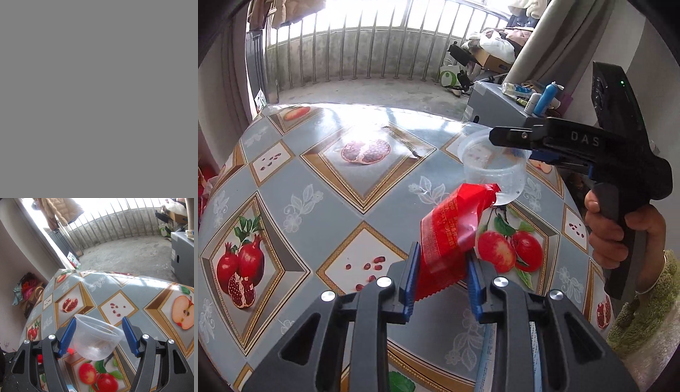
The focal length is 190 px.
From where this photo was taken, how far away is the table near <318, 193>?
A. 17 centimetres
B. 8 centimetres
A
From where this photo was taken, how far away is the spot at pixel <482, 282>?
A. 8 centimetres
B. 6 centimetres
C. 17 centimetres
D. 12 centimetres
A
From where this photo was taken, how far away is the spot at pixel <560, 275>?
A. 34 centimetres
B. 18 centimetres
B
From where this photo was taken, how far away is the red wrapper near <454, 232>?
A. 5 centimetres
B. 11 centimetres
B
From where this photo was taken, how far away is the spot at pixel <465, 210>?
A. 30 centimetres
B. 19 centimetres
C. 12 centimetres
C
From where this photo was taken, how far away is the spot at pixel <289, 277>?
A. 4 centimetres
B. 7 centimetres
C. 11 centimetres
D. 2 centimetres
C
